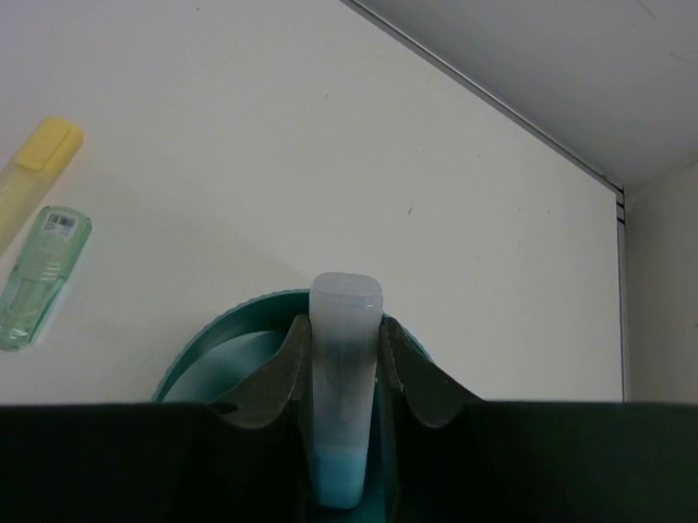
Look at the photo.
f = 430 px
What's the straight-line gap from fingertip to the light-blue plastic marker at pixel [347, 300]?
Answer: Distance is 1.7 centimetres.
